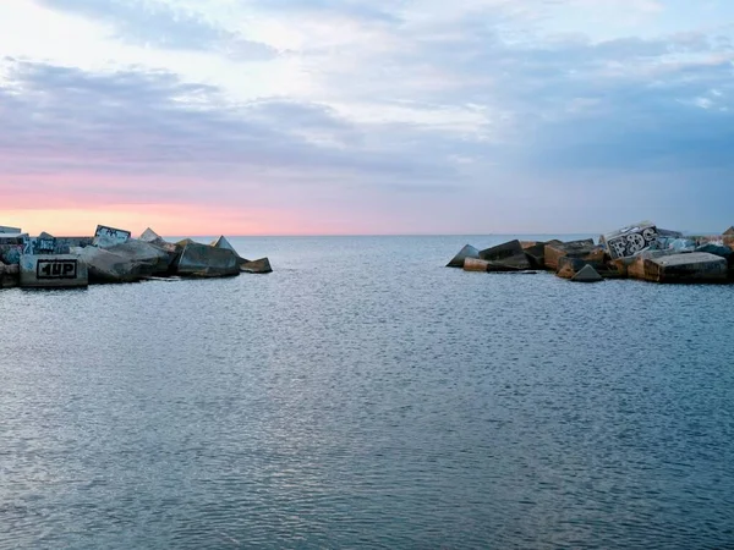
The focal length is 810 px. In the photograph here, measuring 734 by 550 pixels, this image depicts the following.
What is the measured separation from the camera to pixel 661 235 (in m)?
50.2

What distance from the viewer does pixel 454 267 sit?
208 ft

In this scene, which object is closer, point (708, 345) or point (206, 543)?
point (206, 543)

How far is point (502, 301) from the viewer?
33.8m

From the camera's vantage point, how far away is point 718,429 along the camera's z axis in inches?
456

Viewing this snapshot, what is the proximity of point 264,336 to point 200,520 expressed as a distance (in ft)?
50.2

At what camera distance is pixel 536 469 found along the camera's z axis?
9703 millimetres

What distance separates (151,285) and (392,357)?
2440 cm

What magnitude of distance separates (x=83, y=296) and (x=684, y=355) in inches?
961

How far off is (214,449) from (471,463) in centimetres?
331

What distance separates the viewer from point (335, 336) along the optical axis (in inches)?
916

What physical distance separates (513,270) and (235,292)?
20.2m

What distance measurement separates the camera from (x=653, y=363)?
1798 centimetres

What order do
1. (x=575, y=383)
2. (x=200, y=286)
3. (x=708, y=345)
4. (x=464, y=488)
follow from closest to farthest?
(x=464, y=488)
(x=575, y=383)
(x=708, y=345)
(x=200, y=286)

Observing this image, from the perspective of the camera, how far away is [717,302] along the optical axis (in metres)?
31.7

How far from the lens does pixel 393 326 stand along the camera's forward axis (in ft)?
84.2

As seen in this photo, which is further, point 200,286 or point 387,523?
point 200,286

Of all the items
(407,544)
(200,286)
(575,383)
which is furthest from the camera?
(200,286)

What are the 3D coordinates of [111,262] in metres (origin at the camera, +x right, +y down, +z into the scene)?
(-12.72, -0.64, 40.62)

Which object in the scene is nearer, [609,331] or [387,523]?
[387,523]

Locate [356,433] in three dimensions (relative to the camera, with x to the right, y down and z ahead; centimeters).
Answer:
(-15, 223, 1147)

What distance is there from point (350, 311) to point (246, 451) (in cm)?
2075

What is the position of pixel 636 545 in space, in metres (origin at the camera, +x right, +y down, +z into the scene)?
(2.45, 2.46, 7.40)
